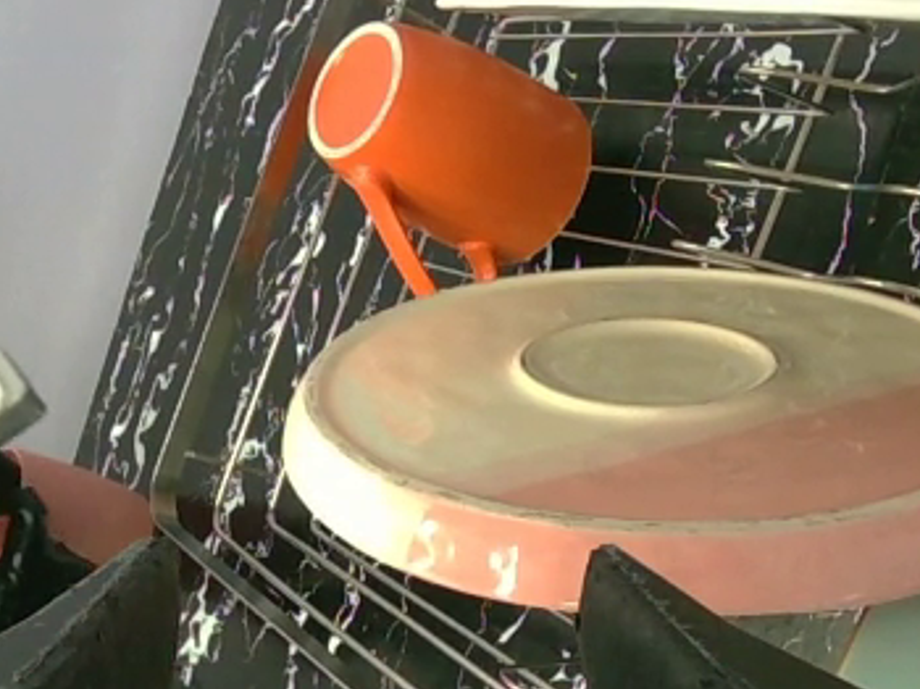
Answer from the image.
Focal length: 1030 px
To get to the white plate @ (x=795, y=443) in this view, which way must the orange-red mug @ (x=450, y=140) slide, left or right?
right
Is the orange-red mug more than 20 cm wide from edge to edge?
No.
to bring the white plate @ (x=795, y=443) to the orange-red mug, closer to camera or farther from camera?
farther
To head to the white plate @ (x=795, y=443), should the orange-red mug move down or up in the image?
down
